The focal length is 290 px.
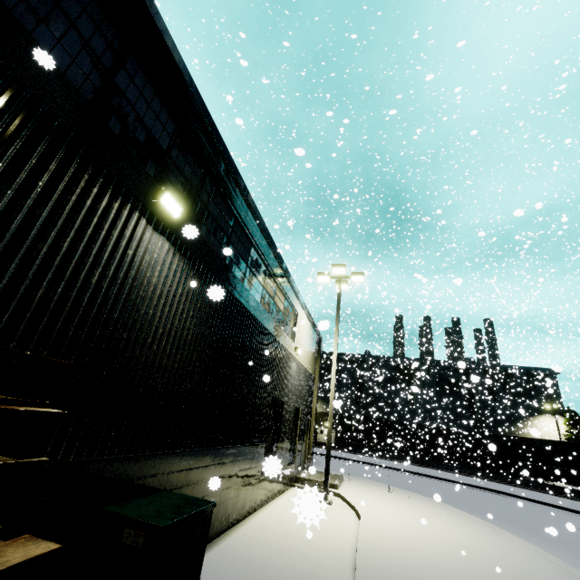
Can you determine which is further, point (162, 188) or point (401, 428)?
point (401, 428)

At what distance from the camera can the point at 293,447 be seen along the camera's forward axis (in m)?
13.8

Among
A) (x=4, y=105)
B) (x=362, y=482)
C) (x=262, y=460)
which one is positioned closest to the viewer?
(x=4, y=105)

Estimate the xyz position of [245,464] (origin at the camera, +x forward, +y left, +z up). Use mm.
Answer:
(8180, 1265, -4921)

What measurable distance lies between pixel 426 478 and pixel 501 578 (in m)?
21.1

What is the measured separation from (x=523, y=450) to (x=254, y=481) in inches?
1401

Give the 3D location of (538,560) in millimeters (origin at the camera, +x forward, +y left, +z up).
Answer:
(7691, -6598, -7175)

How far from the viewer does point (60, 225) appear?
325 centimetres

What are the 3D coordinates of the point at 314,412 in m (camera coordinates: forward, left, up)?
(17.23, -1.48, -7.30)

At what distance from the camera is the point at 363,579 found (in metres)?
5.25

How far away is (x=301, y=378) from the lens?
14.6 m

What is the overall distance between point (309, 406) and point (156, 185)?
14.9 meters

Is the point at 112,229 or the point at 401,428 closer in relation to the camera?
the point at 112,229

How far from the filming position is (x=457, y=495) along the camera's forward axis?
59.6ft

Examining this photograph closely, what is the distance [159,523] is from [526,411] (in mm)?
59038

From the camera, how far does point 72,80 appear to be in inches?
138

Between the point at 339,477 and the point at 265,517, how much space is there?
316 inches

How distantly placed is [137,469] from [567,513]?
2555 centimetres

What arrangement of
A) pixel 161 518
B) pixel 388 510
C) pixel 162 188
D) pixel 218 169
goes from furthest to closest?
pixel 388 510
pixel 218 169
pixel 162 188
pixel 161 518

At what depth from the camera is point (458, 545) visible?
7.95m

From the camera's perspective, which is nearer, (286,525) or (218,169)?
(218,169)

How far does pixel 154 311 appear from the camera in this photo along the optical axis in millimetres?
4684

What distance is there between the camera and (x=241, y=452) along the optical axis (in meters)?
7.94
